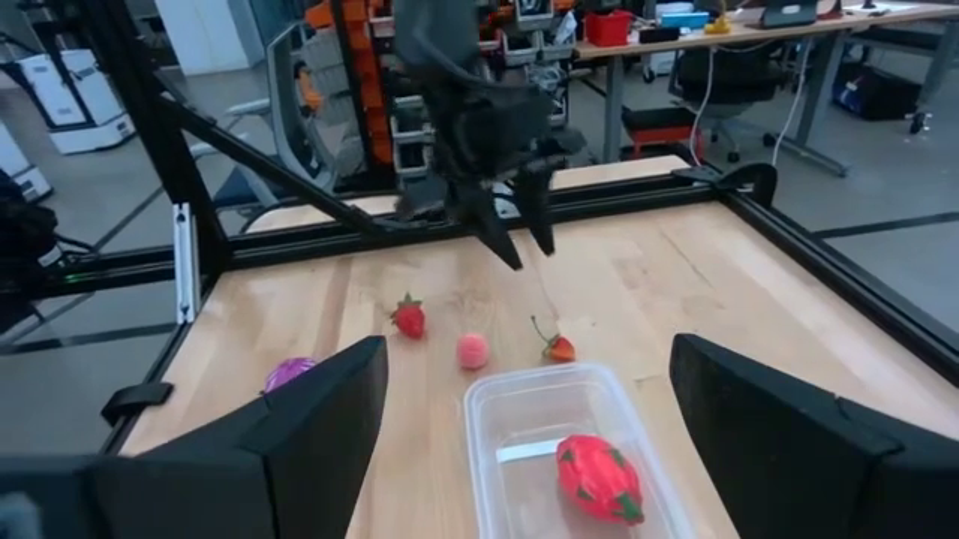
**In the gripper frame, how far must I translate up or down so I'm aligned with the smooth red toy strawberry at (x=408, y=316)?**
Down by 16.7 cm.

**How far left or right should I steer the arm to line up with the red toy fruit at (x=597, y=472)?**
Right by 6.5 cm.

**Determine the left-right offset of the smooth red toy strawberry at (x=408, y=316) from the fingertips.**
Left by 8.8 cm.

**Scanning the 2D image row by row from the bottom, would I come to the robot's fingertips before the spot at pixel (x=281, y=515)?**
No.

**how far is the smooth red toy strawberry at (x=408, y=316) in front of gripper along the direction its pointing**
36.4 cm.

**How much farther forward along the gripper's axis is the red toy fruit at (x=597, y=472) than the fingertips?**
15.5 cm.

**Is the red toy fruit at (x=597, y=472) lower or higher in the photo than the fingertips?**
Lower.

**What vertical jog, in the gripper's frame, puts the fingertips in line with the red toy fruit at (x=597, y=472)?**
Down by 17.9 cm.

